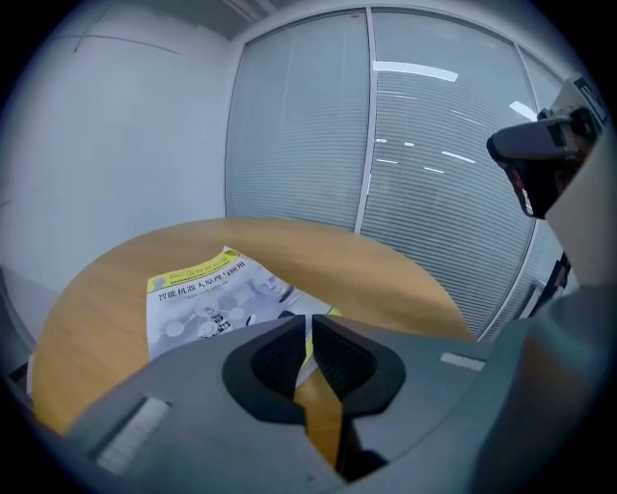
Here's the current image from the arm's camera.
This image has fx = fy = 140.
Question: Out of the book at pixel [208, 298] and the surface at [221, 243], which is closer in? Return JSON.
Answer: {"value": "book at pixel [208, 298]"}

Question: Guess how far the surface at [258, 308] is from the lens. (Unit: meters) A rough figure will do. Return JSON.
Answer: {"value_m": 0.18}

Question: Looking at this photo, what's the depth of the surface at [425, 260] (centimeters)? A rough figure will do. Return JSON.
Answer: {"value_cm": 63}

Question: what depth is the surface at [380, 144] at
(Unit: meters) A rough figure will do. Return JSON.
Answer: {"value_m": 0.57}

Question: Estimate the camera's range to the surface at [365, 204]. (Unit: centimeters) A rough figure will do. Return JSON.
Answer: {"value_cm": 68}

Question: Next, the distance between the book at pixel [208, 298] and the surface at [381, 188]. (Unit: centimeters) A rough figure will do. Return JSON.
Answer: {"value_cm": 76}

